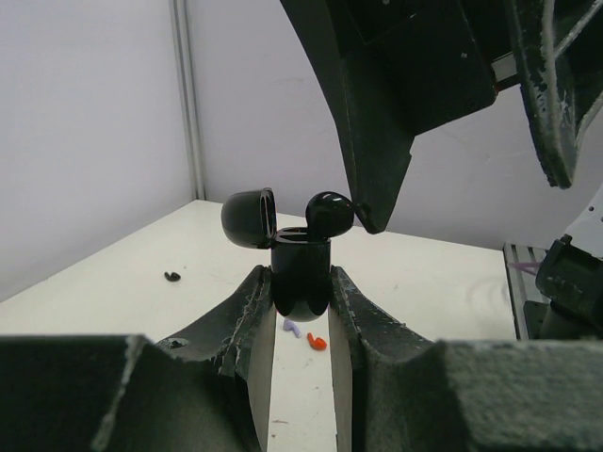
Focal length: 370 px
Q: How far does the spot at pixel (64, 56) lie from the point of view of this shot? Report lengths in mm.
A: Roughly 584 millimeters from the viewpoint.
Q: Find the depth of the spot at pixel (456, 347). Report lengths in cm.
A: It's roughly 3.3 centimeters from the lens.
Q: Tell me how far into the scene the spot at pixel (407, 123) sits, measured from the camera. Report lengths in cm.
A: Approximately 17.3 centimeters.
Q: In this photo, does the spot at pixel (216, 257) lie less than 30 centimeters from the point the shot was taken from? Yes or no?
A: No.
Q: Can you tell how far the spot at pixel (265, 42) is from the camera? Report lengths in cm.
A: That's 75.3 centimeters.
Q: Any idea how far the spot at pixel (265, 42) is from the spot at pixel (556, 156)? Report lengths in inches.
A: Somewhere around 30.4 inches.
